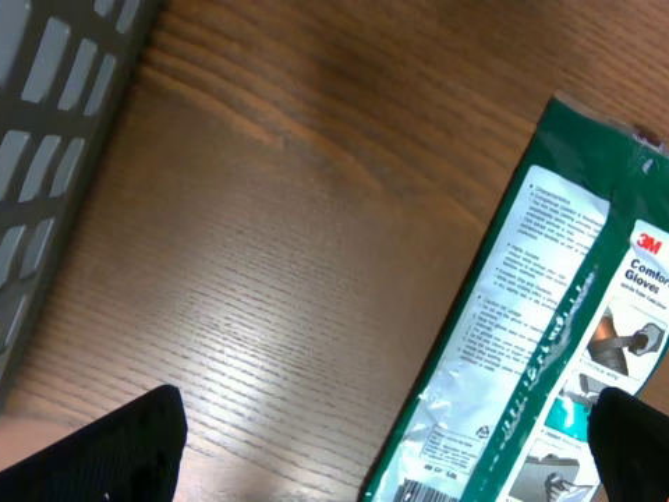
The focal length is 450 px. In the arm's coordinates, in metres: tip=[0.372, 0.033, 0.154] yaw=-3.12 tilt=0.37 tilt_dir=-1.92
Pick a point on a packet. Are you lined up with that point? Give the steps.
Packet: at (613, 223)
Spot straight below the gripper: (342, 280)
Gap right in the image ~ 0.153 m
Gap up in the image ~ 0.034 m
Image right, in the arm's axes = (cos(yaw), sin(yaw)) = (cos(-3.12), sin(-3.12)) = (-1.000, -0.022)
Image up, in the arm's axes = (-sin(yaw), cos(yaw)) = (0.022, -1.000)
Move = gap right * image right + gap up * image up = 0.153 * (-1.000, -0.022) + 0.034 * (0.022, -1.000) = (-0.152, -0.037) m
Target = tip + move = (0.372, 0.033) + (-0.152, -0.037) = (0.220, -0.004) m
Distance to move = sqrt((-0.152)**2 + (-0.037)**2) = 0.156 m
Lined up (within 0.02 m)? 0.156 >= 0.02, so no
